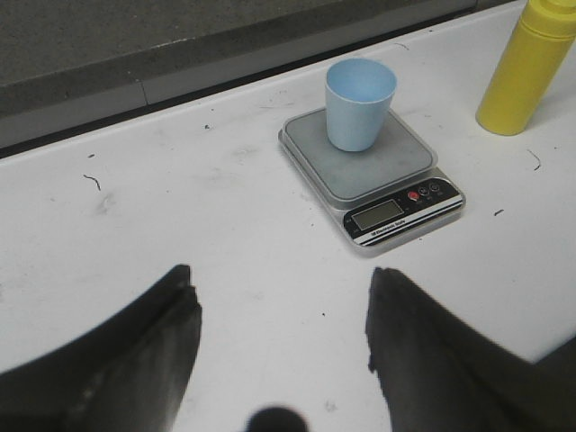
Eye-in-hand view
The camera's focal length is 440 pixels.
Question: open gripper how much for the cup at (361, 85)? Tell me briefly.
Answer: To grasp the cup at (361, 85), the gripper must open about 6.4 centimeters.

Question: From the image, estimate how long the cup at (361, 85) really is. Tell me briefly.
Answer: The span of the cup at (361, 85) along its longest direction is 9.9 centimeters.

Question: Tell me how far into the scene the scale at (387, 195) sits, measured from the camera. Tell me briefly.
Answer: From the viewpoint of this photo, the scale at (387, 195) is 48.6 centimeters away.

